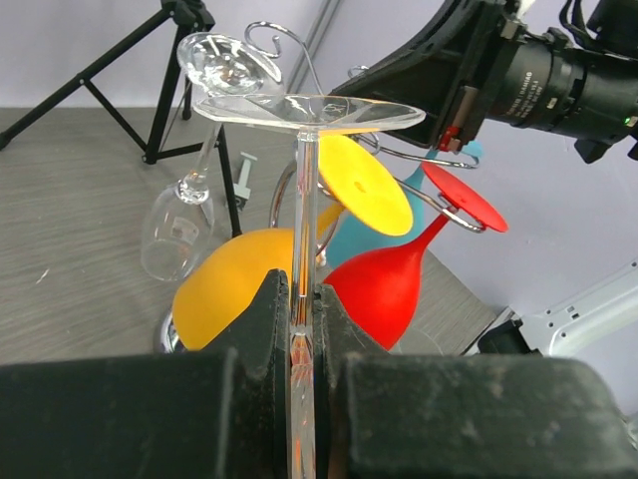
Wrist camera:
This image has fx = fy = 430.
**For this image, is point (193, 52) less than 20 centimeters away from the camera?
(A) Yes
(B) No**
(B) No

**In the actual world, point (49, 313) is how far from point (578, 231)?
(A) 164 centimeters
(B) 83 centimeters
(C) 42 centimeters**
(B) 83 centimeters

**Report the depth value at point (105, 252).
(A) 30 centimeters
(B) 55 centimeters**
(B) 55 centimeters

